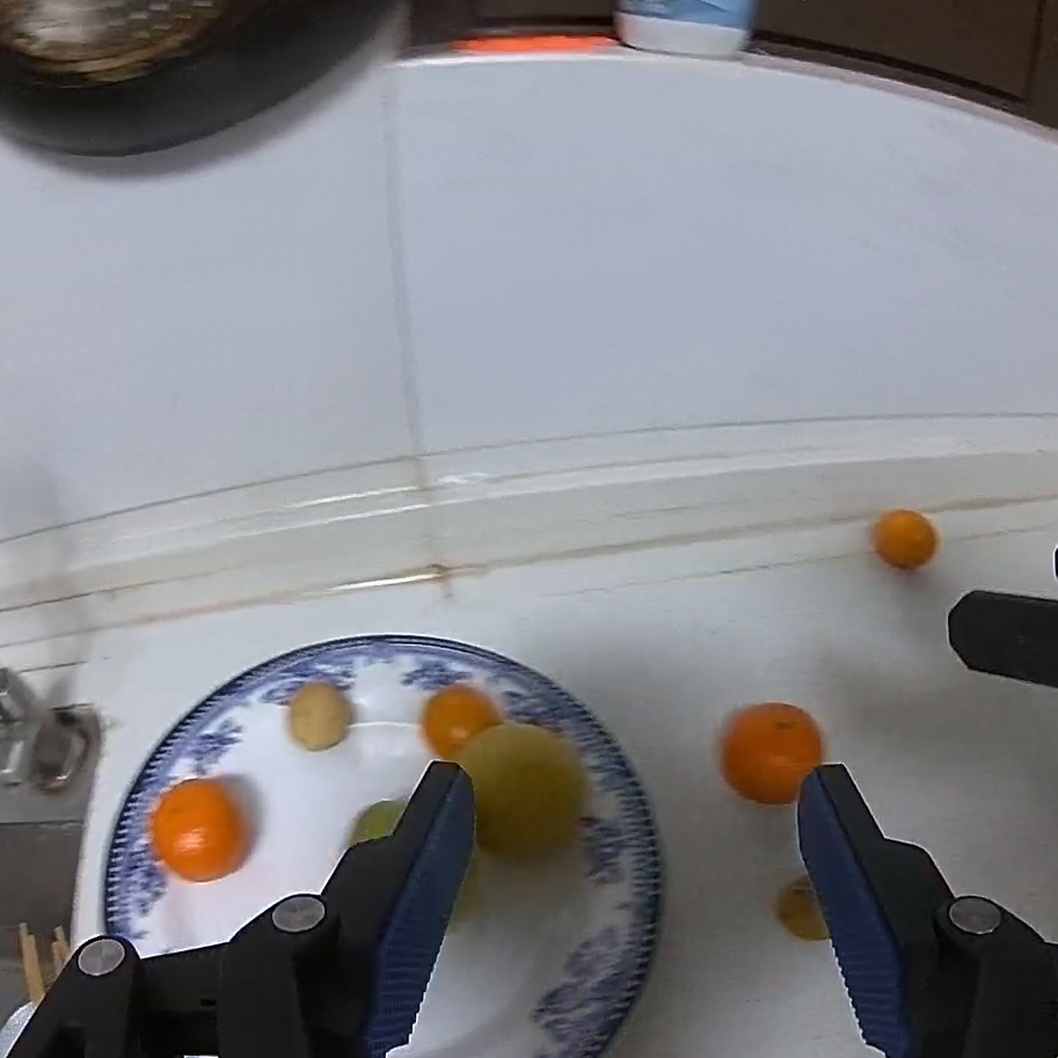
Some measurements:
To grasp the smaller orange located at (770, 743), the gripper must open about 4 cm.
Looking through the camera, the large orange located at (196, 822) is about 21 cm away.
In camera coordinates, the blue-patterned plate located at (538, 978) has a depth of 21 cm.
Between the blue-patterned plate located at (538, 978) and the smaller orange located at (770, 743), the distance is 12 cm.
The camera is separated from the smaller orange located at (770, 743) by 26 cm.
